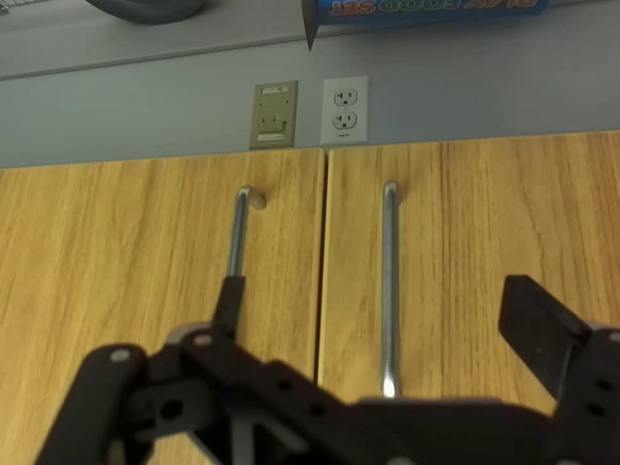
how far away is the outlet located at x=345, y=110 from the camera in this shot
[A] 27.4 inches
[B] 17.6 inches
[A]
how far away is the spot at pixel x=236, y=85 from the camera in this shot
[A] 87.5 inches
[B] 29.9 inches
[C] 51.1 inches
[B]
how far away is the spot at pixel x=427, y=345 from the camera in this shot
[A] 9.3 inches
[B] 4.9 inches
[A]
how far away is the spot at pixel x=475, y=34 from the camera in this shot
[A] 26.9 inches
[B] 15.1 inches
[A]
